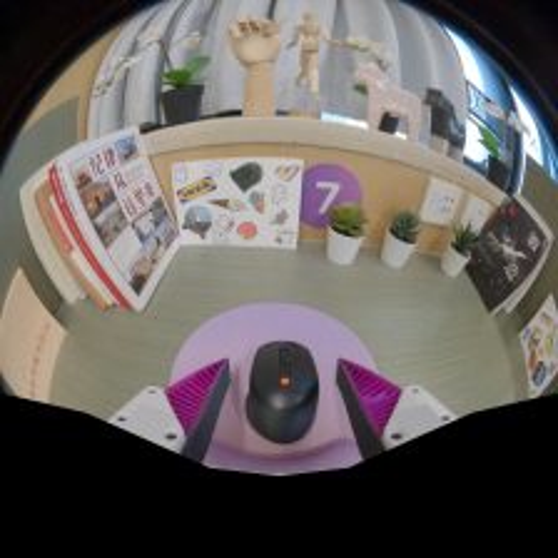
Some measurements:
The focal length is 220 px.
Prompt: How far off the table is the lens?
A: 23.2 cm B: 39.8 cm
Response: A

